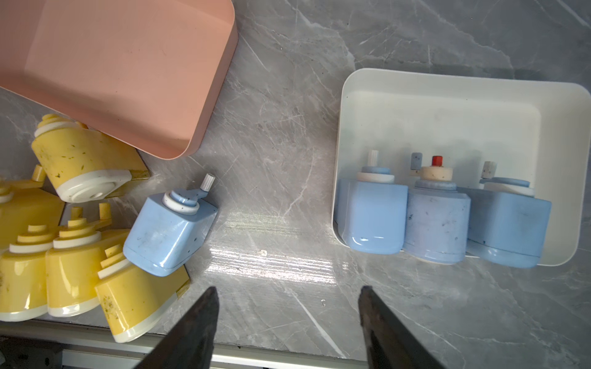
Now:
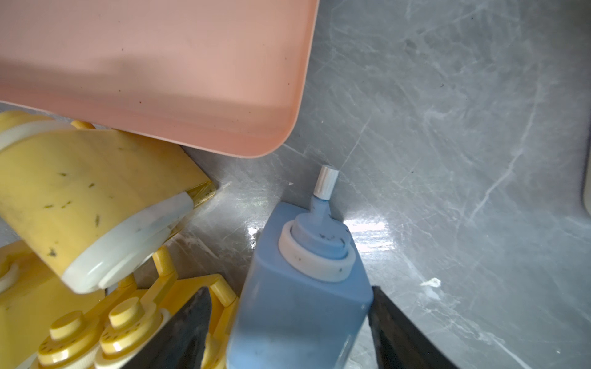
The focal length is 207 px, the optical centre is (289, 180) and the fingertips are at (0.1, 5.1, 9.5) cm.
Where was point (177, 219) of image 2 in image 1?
[119, 181]
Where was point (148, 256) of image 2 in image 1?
[99, 194]
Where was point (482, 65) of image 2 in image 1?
[290, 143]
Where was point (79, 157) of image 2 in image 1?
[82, 140]
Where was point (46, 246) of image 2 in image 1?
[56, 172]
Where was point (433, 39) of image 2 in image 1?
[270, 126]
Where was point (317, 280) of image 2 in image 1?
[171, 209]
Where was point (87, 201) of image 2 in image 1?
[80, 159]
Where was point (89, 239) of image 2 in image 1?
[76, 173]
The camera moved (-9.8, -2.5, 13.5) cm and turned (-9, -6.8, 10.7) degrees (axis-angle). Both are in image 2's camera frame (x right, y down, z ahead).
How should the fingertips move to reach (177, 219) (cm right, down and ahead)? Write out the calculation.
In image 1: (119, 181)
Lens distortion: small
Without the rotation = (119, 181) rotated by (9, 6.8, -10.7) degrees = (156, 177)
Shift in y = 177 - 219 = -42 px
Pixels from centre = 177 - 180 = -3 px
Depth = (focal length · move down - pixels from centre · move ahead) / shift = (207 · (-2.5) - (-3) · 13.5) / (-42) = (-517.5 - (-40.5)) / (-42) = -477 / (-42) = 11.4 cm
Right of the camera ≈ -6.2 cm
Down from the camera ≈ 2.0 cm
From the fingertips = (right, down, depth) - fingertips = (-6.2, 2.0, 11.4) - (0.1, 5.1, 9.5) = (-6.3, -3.1, 1.9) cm
Would closing now pinch that exact spot? no
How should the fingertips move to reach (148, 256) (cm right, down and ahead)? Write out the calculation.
In image 1: (99, 194)
Lens distortion: small
Without the rotation = (99, 194) rotated by (9, 6.8, -10.7) degrees = (144, 191)
Shift in y = 191 - 256 = -65 px
Pixels from centre = 191 - 180 = 11 px
Depth = (focal length · move down - pixels from centre · move ahead) / shift = (207 · (-2.5) - 11 · 13.5) / (-65) = (-517.5 - 148.5) / (-65) = -666 / (-65) = 10.2 cm
Right of the camera ≈ -6.9 cm
Down from the camera ≈ 3.5 cm
From the fingertips = (right, down, depth) - fingertips = (-6.9, 3.5, 10.2) - (0.1, 5.1, 9.5) = (-7.0, -1.6, 0.7) cm
Would closing now pinch that exact spot? no
